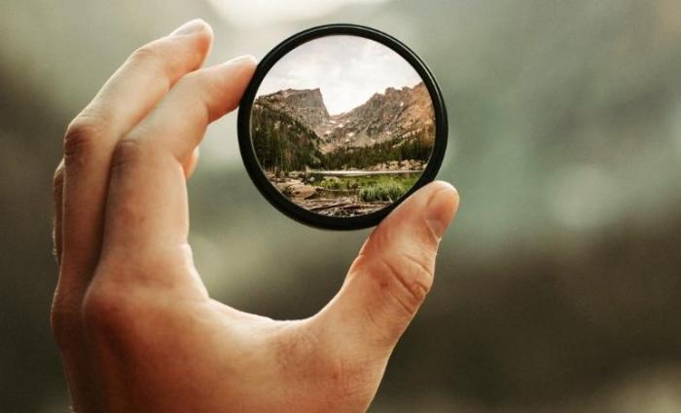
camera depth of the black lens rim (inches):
10.4
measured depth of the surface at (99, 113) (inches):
9.5
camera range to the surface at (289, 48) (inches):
10.5
